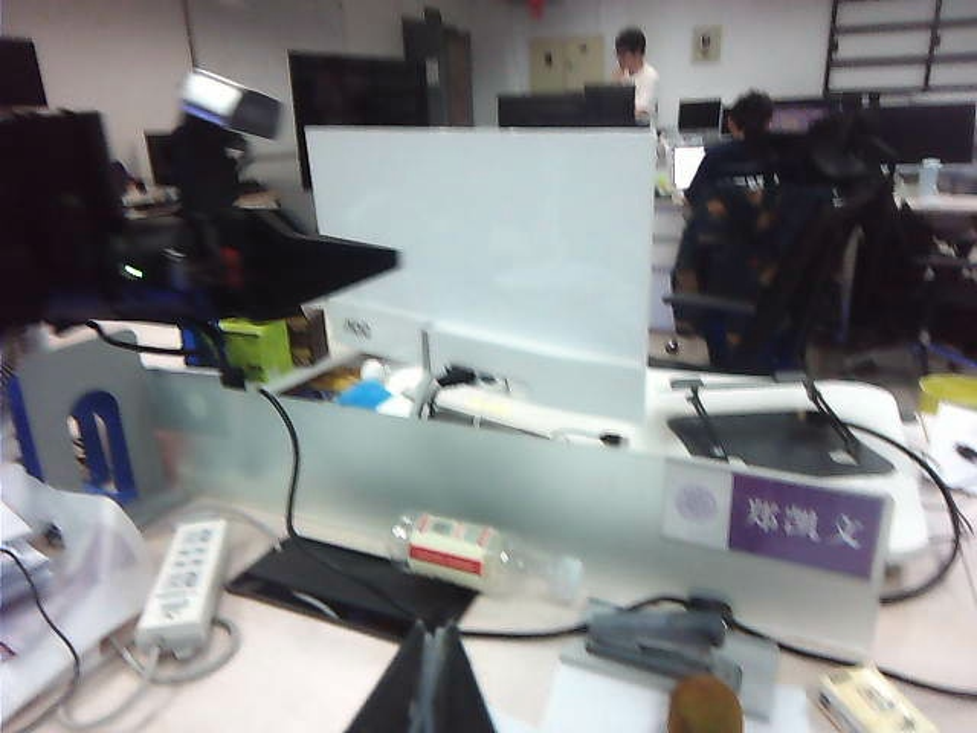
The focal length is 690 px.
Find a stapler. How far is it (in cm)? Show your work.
Pixel: (677, 645)
Endpoints: (589, 623), (719, 650)
Size in the image = √((719 - 589)² + (650 - 623)²) = 133 px
Actual size ≈ 11.4 cm
Depth = focal length × actual size / size in the image = 690 × 11.4 / 133 = 59.1 cm
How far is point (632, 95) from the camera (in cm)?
460.0
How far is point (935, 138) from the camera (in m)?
3.785
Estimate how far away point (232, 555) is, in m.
0.811
